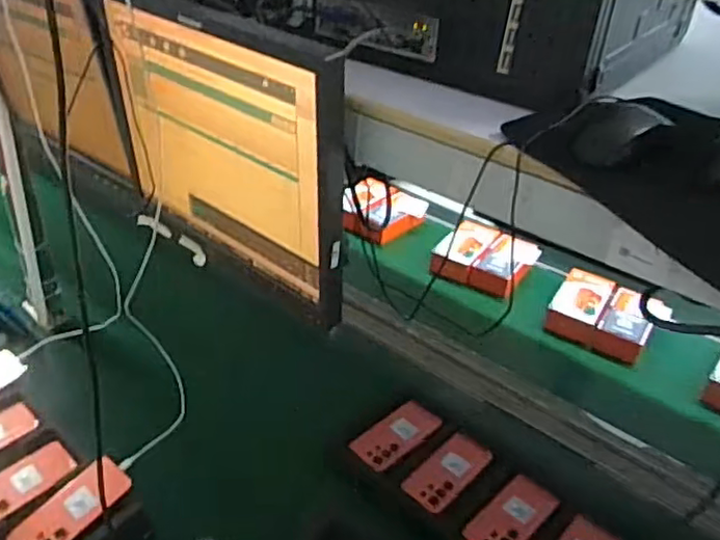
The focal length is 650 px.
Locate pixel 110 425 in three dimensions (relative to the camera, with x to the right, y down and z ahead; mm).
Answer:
(-461, 287, 1197)

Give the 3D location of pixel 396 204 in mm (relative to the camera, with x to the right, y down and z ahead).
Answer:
(97, -178, 1763)

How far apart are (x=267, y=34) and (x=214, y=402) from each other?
70.3 centimetres

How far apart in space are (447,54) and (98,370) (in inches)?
35.10

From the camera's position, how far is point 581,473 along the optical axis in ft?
3.870

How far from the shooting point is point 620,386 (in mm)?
1436

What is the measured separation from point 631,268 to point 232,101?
1.389 ft

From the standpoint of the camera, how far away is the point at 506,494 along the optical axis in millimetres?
1061

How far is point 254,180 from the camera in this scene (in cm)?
72.2

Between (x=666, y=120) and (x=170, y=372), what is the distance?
0.911 m

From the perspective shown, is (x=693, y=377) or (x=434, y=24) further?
(x=693, y=377)

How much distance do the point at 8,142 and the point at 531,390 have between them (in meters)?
1.103

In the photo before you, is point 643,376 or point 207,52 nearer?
point 207,52

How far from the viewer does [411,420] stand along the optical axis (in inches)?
46.66

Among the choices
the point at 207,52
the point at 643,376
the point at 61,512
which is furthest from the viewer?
the point at 643,376

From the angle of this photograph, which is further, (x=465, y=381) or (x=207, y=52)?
(x=465, y=381)

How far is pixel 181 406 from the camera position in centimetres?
114.6

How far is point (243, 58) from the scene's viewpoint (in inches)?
24.97

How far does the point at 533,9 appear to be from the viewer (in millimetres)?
594

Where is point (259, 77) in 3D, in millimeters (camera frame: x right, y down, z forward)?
(-98, -188, 631)

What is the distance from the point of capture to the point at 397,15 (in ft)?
2.231

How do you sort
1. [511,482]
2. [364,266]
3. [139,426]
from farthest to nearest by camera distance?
[364,266]
[139,426]
[511,482]

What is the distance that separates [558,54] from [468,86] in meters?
0.104
